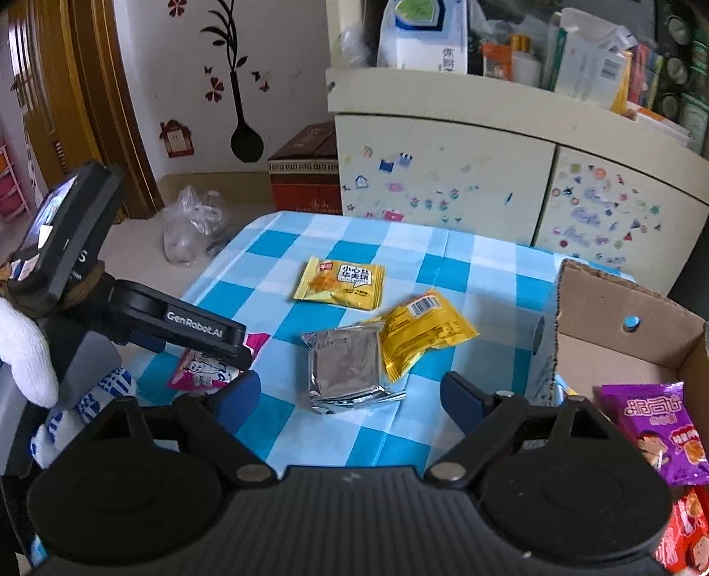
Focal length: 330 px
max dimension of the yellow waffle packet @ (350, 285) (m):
0.084
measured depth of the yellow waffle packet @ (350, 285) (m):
0.328
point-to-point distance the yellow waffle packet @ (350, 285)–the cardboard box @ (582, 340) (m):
0.238
